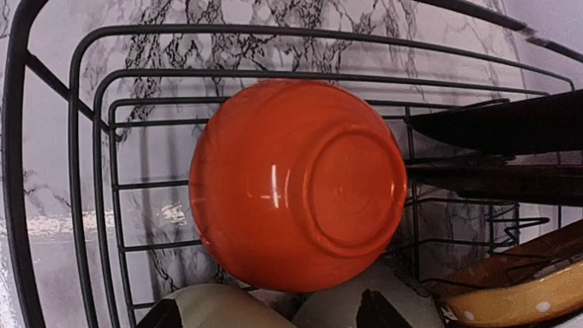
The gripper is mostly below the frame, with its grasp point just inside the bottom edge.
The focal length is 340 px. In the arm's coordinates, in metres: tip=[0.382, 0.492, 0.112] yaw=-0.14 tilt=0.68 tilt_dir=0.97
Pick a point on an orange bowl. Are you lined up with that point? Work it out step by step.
Orange bowl: pixel (296, 180)
Spot straight below the gripper: (224, 271)
Gap right in the image: about 0.019 m
Gap up in the image: about 0.041 m
Image right, in the arm's axes = (cos(yaw), sin(yaw)) = (cos(-0.14), sin(-0.14)) = (0.990, -0.140)
Image up, in the arm's axes = (-sin(yaw), cos(yaw)) = (0.140, 0.990)
Move = gap right * image right + gap up * image up = 0.019 * (0.990, -0.140) + 0.041 * (0.140, 0.990) = (0.025, 0.038) m
New position = tip + move = (0.382, 0.492) + (0.025, 0.038) = (0.407, 0.530) m
Length of the move = sqrt(0.025^2 + 0.038^2) = 0.045 m
Lined up (within 0.02 m)? 0.045 >= 0.02, so no
